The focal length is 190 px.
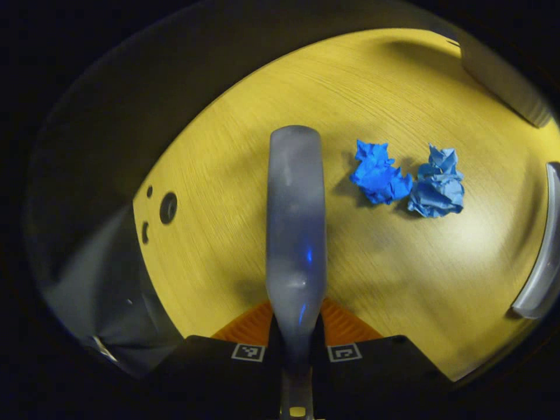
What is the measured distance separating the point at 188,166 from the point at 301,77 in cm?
21.1

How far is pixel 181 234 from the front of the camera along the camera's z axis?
220 mm

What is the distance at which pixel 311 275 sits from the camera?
9.1 centimetres

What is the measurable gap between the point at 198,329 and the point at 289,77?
0.405 meters

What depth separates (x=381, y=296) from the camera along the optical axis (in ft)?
0.359

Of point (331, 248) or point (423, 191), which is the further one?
point (331, 248)

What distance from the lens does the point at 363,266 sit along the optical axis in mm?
121

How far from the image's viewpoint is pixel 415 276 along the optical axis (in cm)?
10.1

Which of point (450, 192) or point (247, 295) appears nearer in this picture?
point (450, 192)

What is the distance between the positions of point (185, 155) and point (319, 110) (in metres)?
0.210

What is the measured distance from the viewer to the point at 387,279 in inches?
4.34

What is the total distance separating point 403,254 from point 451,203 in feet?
0.176

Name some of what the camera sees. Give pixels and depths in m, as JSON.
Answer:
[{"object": "yellow wooden desktop", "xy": [228, 175], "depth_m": 0.198}, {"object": "grey broom", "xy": [295, 233], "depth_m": 0.096}]

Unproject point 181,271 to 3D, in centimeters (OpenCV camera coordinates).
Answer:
(-13.2, 9.0, 20.9)

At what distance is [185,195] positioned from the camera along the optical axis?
231mm

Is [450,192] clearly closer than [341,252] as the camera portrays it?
Yes

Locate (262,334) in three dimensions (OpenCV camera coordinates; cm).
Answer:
(-1.1, 7.4, 7.7)

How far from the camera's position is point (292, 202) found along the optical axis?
0.331 feet
